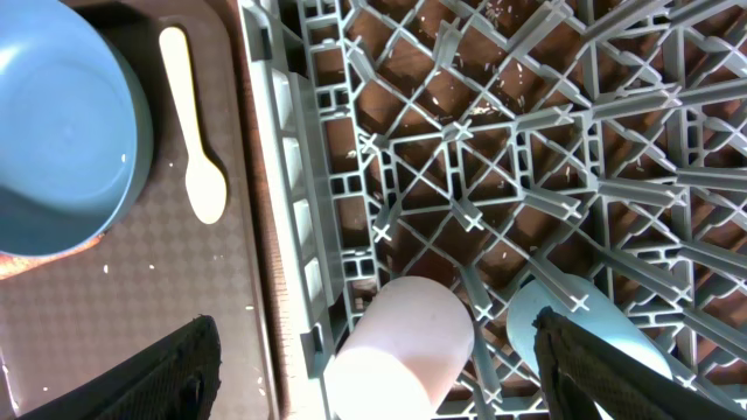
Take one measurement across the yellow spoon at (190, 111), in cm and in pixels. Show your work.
True size: about 16.1 cm
Endpoints: (174, 27), (213, 222)
Apparent size = sqrt((213 - 174)^2 + (222 - 27)^2) = 199 px
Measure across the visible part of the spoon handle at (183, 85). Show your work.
True size: about 10.4 cm
Endpoints: (169, 27), (200, 154)
Apparent size = sqrt((200 - 169)^2 + (154 - 27)^2) = 131 px
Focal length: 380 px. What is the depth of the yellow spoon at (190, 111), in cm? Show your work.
Distance from the camera = focal length * true size / apparent size = 380 * 16.1 / 199 = 30.7 cm
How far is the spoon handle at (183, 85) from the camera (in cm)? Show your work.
Distance from the camera = focal length * true size / apparent size = 380 * 10.4 / 131 = 30.2 cm
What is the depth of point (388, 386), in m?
0.193
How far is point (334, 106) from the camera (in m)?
0.289
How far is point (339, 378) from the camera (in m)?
0.200
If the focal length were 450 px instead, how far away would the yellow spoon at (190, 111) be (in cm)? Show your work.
Distance from the camera = focal length * true size / apparent size = 450 * 16.1 / 199 = 36.4 cm
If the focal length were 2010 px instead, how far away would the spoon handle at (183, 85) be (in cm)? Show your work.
Distance from the camera = focal length * true size / apparent size = 2010 * 10.4 / 131 = 159.6 cm
